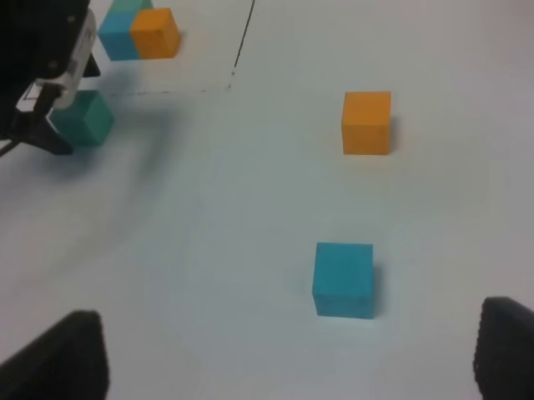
Operator: Loading items starting from the right side of the image, is the orange block at 366,122 loaded after or before the teal-green block at 84,119?
Robot: before
Operator: If this photo were printed on thin paper and held up to a light, would the orange block at 366,122 look to the right or left of the teal-green block at 84,119 when seen from the back?
Robot: left
Operator: Sweeping upward from the bottom border of the picture, would the teal-green block at 84,119 be reached after the blue block at 342,281?
Robot: yes
